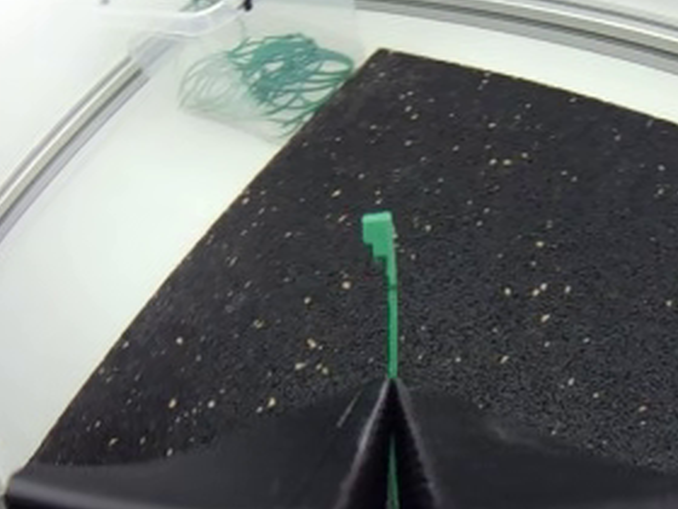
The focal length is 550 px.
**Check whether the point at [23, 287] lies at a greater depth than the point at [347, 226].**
yes

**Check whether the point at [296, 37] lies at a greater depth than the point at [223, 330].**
yes

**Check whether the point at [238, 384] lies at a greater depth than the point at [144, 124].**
no

